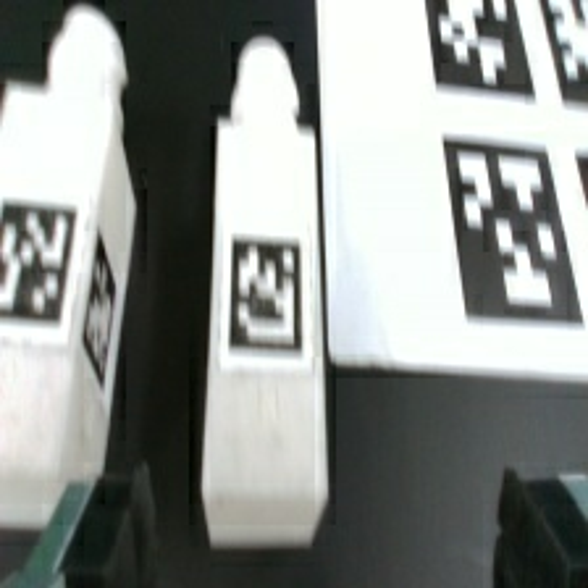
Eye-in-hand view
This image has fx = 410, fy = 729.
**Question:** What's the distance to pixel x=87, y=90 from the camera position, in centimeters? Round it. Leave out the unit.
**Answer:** 13

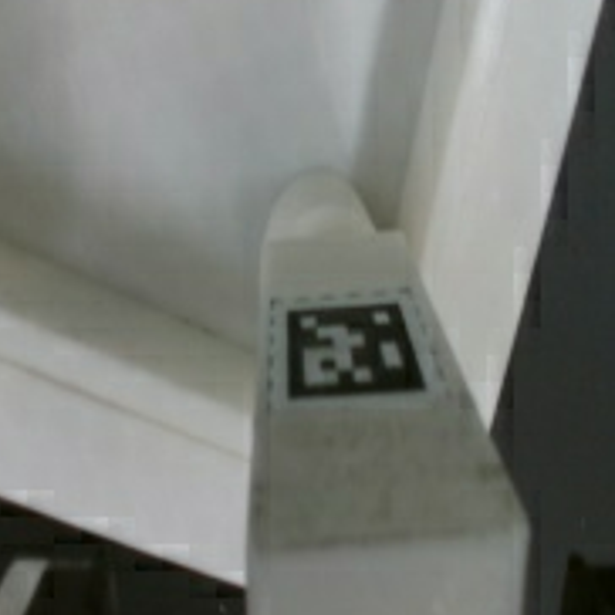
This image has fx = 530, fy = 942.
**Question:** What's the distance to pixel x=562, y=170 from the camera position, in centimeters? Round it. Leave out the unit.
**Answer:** 16

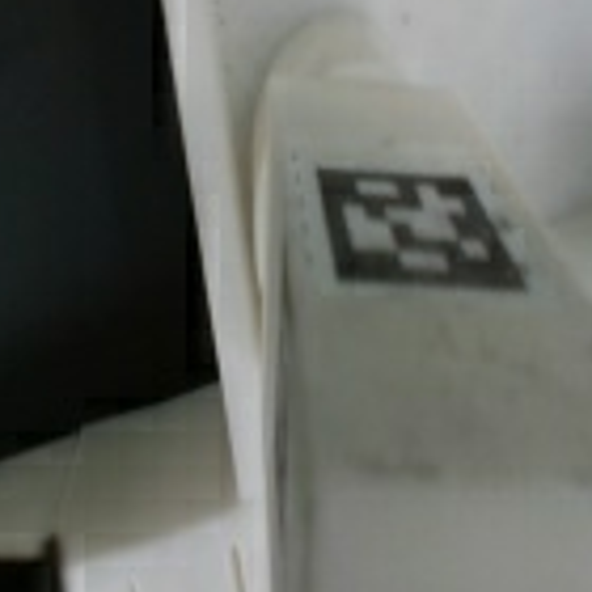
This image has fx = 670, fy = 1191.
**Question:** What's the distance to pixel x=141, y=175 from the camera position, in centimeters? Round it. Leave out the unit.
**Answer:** 14

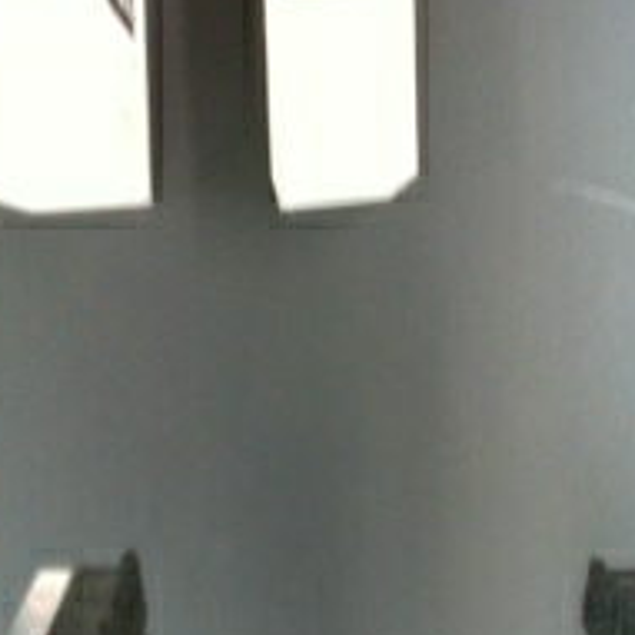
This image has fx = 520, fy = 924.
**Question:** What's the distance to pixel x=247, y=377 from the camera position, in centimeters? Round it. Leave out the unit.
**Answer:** 14

